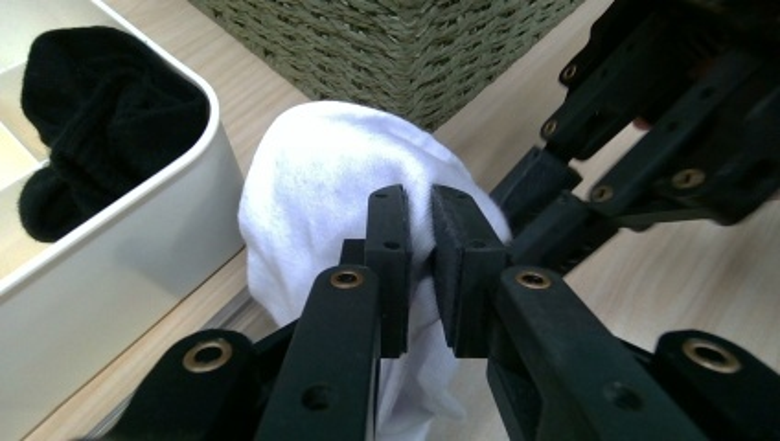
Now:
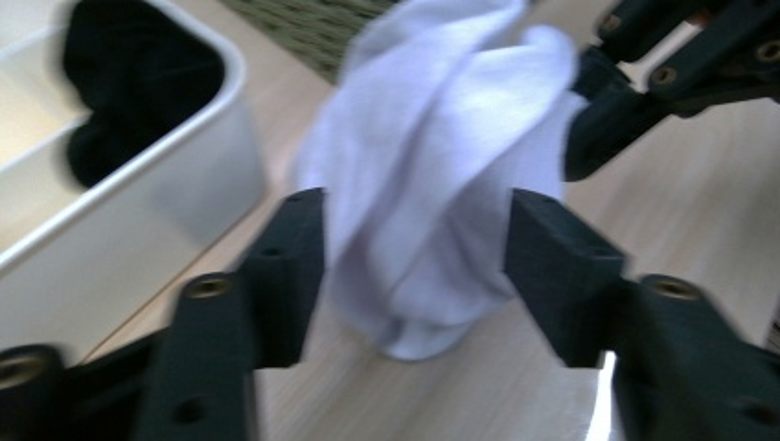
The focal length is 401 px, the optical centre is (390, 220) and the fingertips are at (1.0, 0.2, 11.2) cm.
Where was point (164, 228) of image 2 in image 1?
[133, 283]
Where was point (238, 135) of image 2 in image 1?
[216, 182]
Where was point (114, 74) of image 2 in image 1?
[86, 114]
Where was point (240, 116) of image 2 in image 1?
[221, 161]
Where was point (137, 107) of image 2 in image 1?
[110, 150]
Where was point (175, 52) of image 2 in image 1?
[157, 88]
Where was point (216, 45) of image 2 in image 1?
[199, 83]
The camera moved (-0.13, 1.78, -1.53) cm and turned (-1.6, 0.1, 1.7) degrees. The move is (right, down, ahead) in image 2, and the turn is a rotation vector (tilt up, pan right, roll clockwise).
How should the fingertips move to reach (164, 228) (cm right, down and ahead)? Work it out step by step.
Same point in image 1: (133, 283)
Lens distortion: small
Without the rotation = (133, 283) rotated by (1.6, -0.1, -1.7) degrees = (135, 279)
Parallax in y = 279 − 228 = 51 px
Pixels from centre = 279 − 220 = 59 px
Depth = (focal length × move down − pixels from centre × move ahead) / parallax = (401 × 1.78 − 59 × (-1.53)) / 51 = (713.78 − (-90.27)) / 51 = 804.05 / 51 = 15.8 cm
Right of the camera = (x − centre x) × depth / focal length = (164 − 390) × 15.8 / 401 = -8.9 cm
Down from the camera = (y − centre y) × depth / focal length = (228 − 220) × 15.8 / 401 = 0.3 cm
From the fingertips = (right, down, depth) − fingertips = (-8.9, 0.3, 15.8) − (1.0, 0.2, 11.2) = (-9.9, 0.1, 4.6) cm
Between the fingers? no
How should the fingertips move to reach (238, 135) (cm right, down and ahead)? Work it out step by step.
Same point in image 1: (216, 182)
Lens distortion: small
Without the rotation = (216, 182) rotated by (1.6, -0.1, -1.7) degrees = (213, 176)
Parallax in y = 176 − 135 = 41 px
Pixels from centre = 176 − 220 = -44 px
Depth = (focal length × move down − pixels from centre × move ahead) / parallax = (401 × 1.78 − (-44) × (-1.53)) / 41 = (713.78 − 67.32) / 41 = 646.46 / 41 = 15.8 cm
Right of the camera = (x − centre x) × depth / focal length = (238 − 390) × 15.8 / 401 = -6.0 cm
Down from the camera = (y − centre y) × depth / focal length = (135 − 220) × 15.8 / 401 = -3.3 cm
From the fingertips = (right, down, depth) − fingertips = (-6.0, -3.3, 15.8) − (1.0, 0.2, 11.2) = (-7.0, -3.5, 4.6) cm
Between the fingers? no
